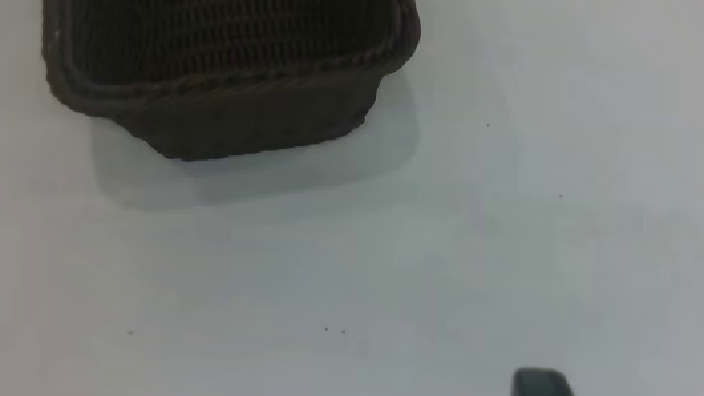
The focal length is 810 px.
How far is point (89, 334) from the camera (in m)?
0.45
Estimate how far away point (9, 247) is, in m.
0.47
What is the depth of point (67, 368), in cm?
43.7
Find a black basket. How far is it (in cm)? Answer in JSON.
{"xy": [227, 27], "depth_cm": 54.8}
